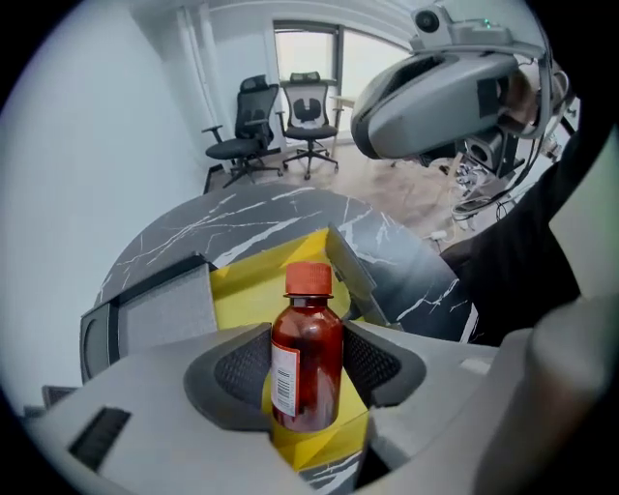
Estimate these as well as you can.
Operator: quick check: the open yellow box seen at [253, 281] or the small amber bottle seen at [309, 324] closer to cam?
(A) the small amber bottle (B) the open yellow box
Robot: (A) the small amber bottle
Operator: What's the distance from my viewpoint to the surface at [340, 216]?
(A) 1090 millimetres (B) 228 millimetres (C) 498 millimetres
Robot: (B) 228 millimetres
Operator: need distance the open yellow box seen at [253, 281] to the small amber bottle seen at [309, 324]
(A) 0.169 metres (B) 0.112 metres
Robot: (B) 0.112 metres
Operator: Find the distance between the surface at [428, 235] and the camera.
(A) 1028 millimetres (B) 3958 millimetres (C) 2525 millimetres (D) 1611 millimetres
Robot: (A) 1028 millimetres
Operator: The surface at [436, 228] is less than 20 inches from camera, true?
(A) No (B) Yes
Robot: (A) No
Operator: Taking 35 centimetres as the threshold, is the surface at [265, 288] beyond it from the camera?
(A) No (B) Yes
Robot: (A) No
